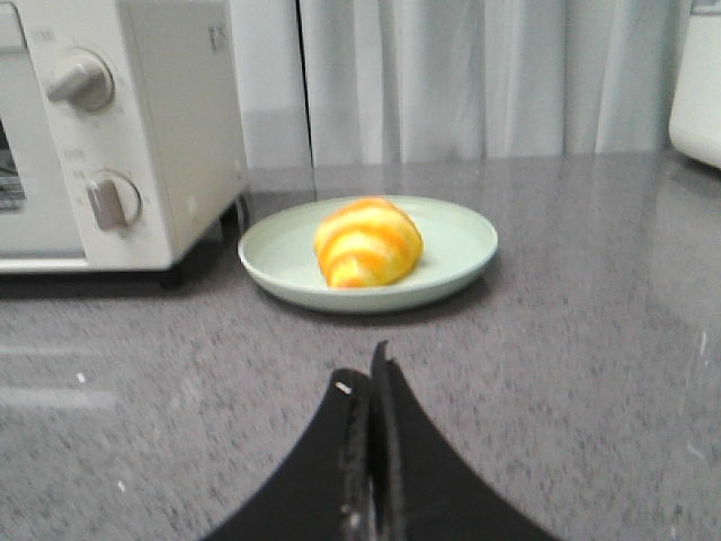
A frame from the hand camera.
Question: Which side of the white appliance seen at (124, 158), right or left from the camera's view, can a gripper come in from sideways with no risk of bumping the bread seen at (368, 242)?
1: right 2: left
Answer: 2: left

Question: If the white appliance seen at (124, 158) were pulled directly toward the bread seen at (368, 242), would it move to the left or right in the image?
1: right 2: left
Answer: 1: right

